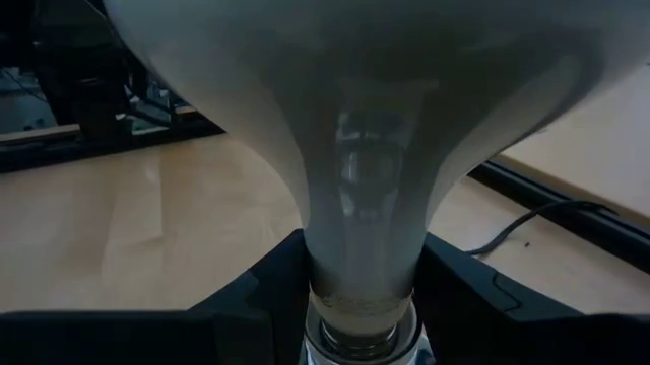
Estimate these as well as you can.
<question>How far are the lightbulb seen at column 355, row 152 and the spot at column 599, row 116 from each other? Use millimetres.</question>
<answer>593</answer>
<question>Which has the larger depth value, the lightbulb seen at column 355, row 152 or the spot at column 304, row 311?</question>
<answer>spot at column 304, row 311</answer>
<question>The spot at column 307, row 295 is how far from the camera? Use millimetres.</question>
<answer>93</answer>
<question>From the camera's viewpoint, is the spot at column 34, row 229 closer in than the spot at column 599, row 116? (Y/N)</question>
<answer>Y</answer>
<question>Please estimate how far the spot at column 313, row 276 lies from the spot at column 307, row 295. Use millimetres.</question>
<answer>6</answer>
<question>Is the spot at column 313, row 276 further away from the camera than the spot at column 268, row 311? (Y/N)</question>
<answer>Y</answer>
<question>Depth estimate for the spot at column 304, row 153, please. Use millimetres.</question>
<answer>64</answer>
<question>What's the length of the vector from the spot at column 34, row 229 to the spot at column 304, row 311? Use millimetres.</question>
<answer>324</answer>
